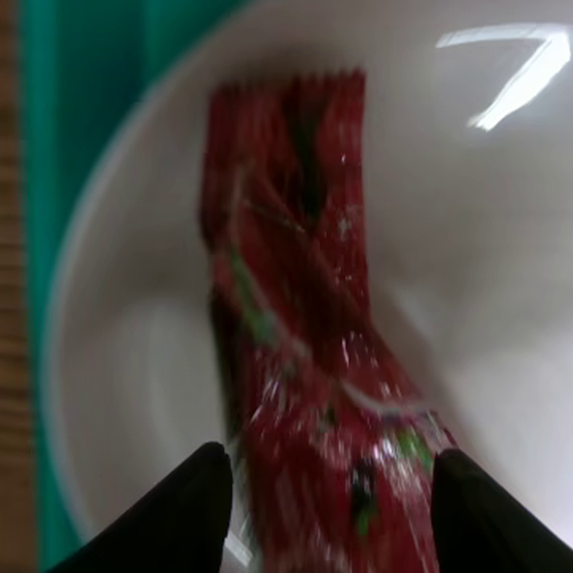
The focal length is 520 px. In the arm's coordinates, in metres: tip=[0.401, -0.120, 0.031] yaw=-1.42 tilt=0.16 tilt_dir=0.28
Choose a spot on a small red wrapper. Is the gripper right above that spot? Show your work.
Small red wrapper: at (341, 435)
Spot straight below the gripper: (330, 440)
Gap right in the image: about 0.002 m
Gap up in the image: about 0.002 m
Image right, in the arm's axes = (cos(yaw), sin(yaw)) = (cos(-1.42), sin(-1.42)) = (0.150, -0.989)
Image up, in the arm's axes = (-sin(yaw), cos(yaw)) = (0.989, 0.150)
Move = gap right * image right + gap up * image up = 0.002 * (0.150, -0.989) + 0.002 * (0.989, 0.150) = (0.002, -0.002) m
Target = tip + move = (0.401, -0.120) + (0.002, -0.002) = (0.403, -0.122) m
Length of the move = sqrt(0.002^2 + (-0.002)^2) = 0.003 m
Lined up (within 0.02 m)? 0.003 < 0.02, so yes
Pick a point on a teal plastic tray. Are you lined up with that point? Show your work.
Teal plastic tray: at (101, 46)
Spot straight below the gripper: (330, 440)
Gap right in the image: about -0.045 m
Gap up in the image: about 0.076 m
Image right, in the arm's axes = (cos(yaw), sin(yaw)) = (cos(-1.42), sin(-1.42)) = (0.150, -0.989)
Image up, in the arm's axes = (-sin(yaw), cos(yaw)) = (0.989, 0.150)
Move = gap right * image right + gap up * image up = -0.045 * (0.150, -0.989) + 0.076 * (0.989, 0.150) = (0.068, 0.056) m
Target = tip + move = (0.401, -0.120) + (0.068, 0.056) = (0.469, -0.064) m
Length of the move = sqrt(0.068^2 + 0.056^2) = 0.088 m
Lined up (within 0.02 m)? 0.088 >= 0.02, so no
